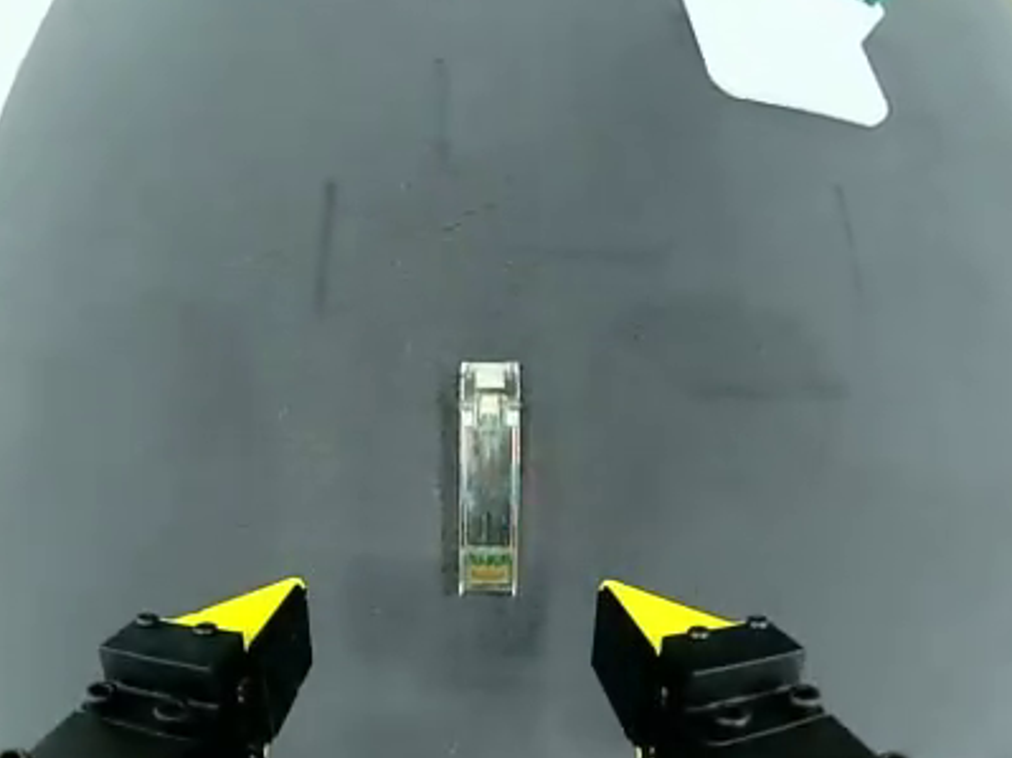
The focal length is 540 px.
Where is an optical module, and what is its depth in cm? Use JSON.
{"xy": [488, 477], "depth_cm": 13.0}
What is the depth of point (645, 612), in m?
0.090
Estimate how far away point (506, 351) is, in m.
0.136
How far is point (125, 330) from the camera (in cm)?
14.2
